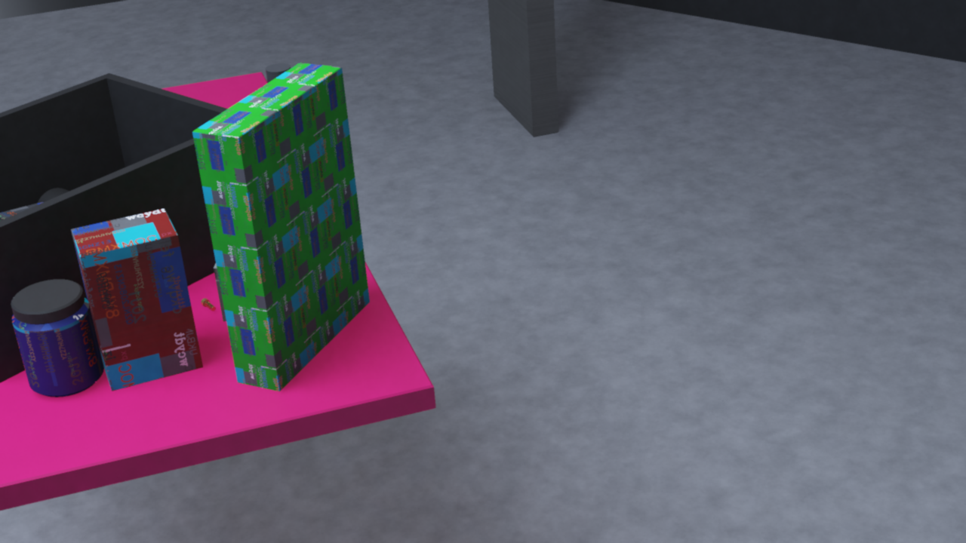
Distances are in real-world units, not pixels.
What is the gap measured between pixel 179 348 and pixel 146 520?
133.8cm

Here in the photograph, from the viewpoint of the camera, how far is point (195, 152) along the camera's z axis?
1.567 m

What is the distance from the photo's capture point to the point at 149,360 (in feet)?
4.651

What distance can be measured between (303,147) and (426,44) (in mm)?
3807

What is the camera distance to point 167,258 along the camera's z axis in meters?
1.377

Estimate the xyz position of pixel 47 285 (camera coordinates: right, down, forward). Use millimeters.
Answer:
(-460, 15, 1412)

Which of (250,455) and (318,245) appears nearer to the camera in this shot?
(318,245)

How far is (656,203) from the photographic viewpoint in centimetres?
376.3

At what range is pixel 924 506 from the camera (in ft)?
8.334

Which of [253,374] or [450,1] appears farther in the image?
[450,1]

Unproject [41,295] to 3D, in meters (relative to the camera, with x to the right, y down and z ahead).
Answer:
(-0.461, 0.025, 1.394)

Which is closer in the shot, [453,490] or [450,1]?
[453,490]

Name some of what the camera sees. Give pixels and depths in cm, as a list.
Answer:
- box [138,298]: 138.3 cm

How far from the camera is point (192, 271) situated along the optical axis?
5.289ft

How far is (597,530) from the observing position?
253.9 cm

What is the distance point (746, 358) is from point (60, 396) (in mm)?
1928

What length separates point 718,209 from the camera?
145.85 inches

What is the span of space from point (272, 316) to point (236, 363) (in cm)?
7.9
